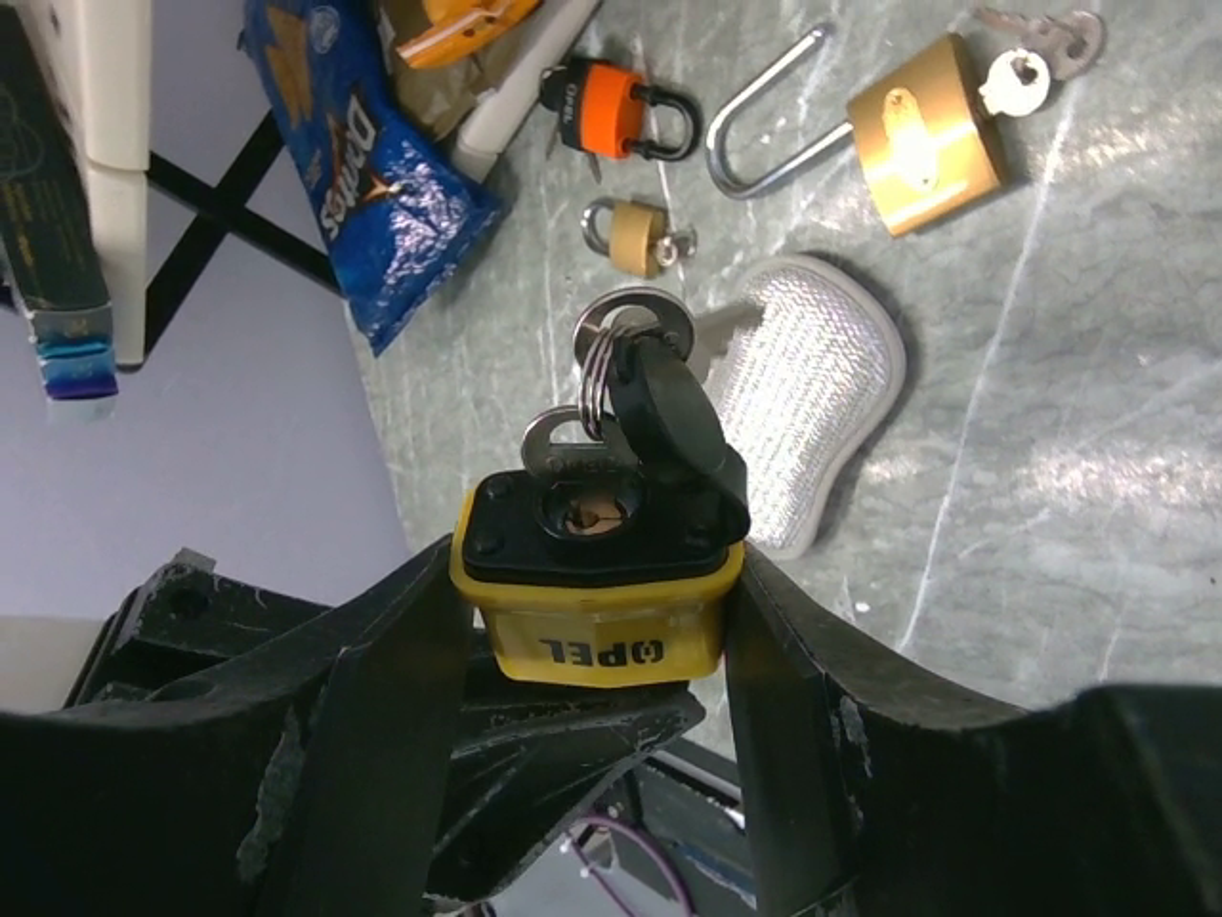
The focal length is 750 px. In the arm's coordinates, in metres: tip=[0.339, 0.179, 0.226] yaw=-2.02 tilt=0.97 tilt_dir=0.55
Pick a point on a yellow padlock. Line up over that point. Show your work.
Yellow padlock: at (596, 621)
Spot straight below the gripper: (1064, 360)
Gap right in the image: about 0.021 m, ignoring height (the point only appears left of the landing spot because of the viewpoint)
Gap up in the image: about 0.002 m
Image right, in the arm's axes = (cos(yaw), sin(yaw)) = (cos(-2.02), sin(-2.02)) = (-0.434, -0.901)
Image up, in the arm's axes = (-sin(yaw), cos(yaw)) = (0.901, -0.434)
Move = gap right * image right + gap up * image up = 0.021 * (-0.434, -0.901) + 0.002 * (0.901, -0.434) = (-0.007, -0.020) m
Goal = tip + move = (0.339, 0.179) + (-0.007, -0.020) = (0.332, 0.159) m
Distance to move = sqrt((-0.007)^2 + (-0.020)^2) = 0.021 m
Lined up to begin with (within 0.02 m)? 0.021 >= 0.02, so no
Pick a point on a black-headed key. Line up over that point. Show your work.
Black-headed key: at (669, 411)
Spot straight below the gripper: (1064, 360)
Gap right in the image: about 0.019 m, ignoring height (the point only appears left of the landing spot because of the viewpoint)
Gap up in the image: about 0.034 m, ignoring height (the point only appears below the landing spot because of the viewpoint)
Image right, in the arm's axes = (cos(yaw), sin(yaw)) = (cos(-2.02), sin(-2.02)) = (-0.434, -0.901)
Image up, in the arm's axes = (-sin(yaw), cos(yaw)) = (0.901, -0.434)
Move = gap right * image right + gap up * image up = 0.019 * (-0.434, -0.901) + 0.034 * (0.901, -0.434) = (0.022, -0.032) m
Goal = tip + move = (0.339, 0.179) + (0.022, -0.032) = (0.361, 0.147) m
Distance to move = sqrt(0.022^2 + (-0.032)^2) = 0.039 m
Lined up to begin with (within 0.02 m)? 0.039 >= 0.02, so no
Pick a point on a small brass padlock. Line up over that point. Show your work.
Small brass padlock: at (636, 237)
Spot straight below the gripper: (1064, 360)
Gap right in the image: about -0.216 m
Gap up in the image: about 0.022 m
Image right, in the arm's axes = (cos(yaw), sin(yaw)) = (cos(-2.02), sin(-2.02)) = (-0.434, -0.901)
Image up, in the arm's axes = (-sin(yaw), cos(yaw)) = (0.901, -0.434)
Move = gap right * image right + gap up * image up = -0.216 * (-0.434, -0.901) + 0.022 * (0.901, -0.434) = (0.114, 0.185) m
Goal = tip + move = (0.339, 0.179) + (0.114, 0.185) = (0.453, 0.364) m
Distance to move = sqrt(0.114^2 + 0.185^2) = 0.217 m
Lined up to begin with (within 0.02 m)? 0.217 >= 0.02, so no
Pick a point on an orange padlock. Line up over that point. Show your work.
Orange padlock: at (608, 111)
Spot straight below the gripper: (1064, 360)
Gap right in the image: about -0.228 m
Gap up in the image: about 0.084 m
Image right, in the arm's axes = (cos(yaw), sin(yaw)) = (cos(-2.02), sin(-2.02)) = (-0.434, -0.901)
Image up, in the arm's axes = (-sin(yaw), cos(yaw)) = (0.901, -0.434)
Move = gap right * image right + gap up * image up = -0.228 * (-0.434, -0.901) + 0.084 * (0.901, -0.434) = (0.175, 0.169) m
Goal = tip + move = (0.339, 0.179) + (0.175, 0.169) = (0.514, 0.348) m
Distance to move = sqrt(0.175^2 + 0.169^2) = 0.243 m
Lined up to begin with (within 0.02 m)? 0.243 >= 0.02, so no
